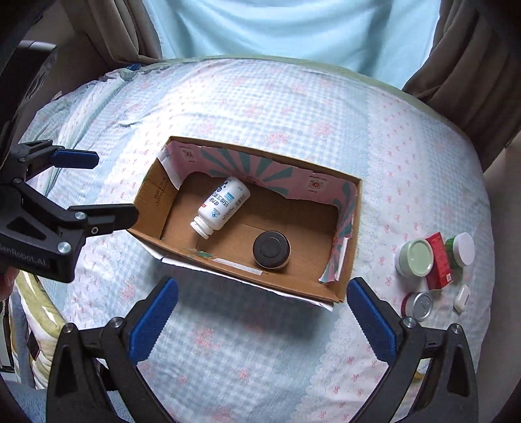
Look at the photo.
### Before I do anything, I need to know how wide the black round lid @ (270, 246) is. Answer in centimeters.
5.2

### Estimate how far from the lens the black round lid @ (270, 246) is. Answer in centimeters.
27.6

